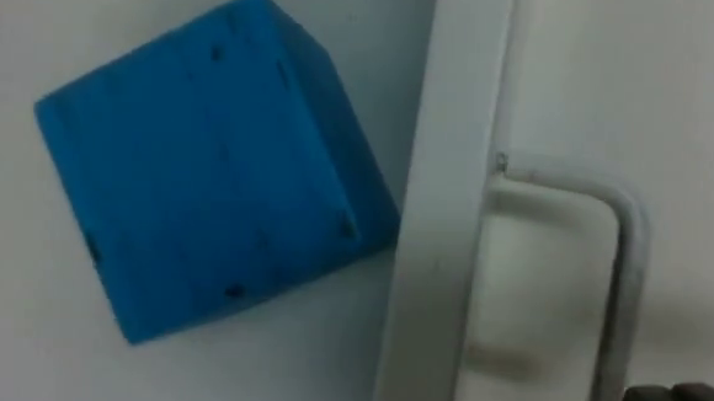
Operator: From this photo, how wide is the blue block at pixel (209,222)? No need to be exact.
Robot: approx. 0.07 metres
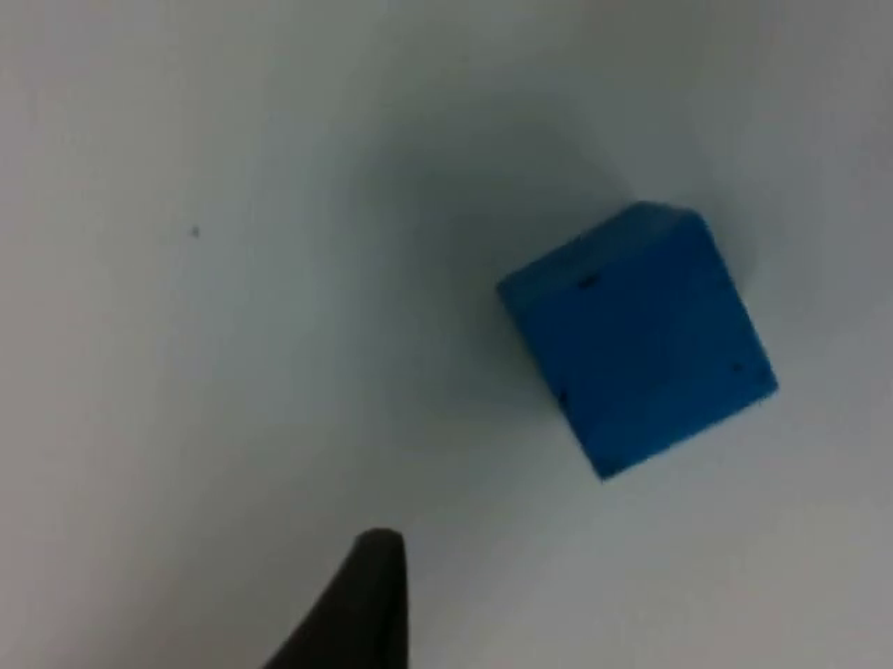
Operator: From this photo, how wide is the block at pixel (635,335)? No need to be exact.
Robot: approx. 0.05 metres
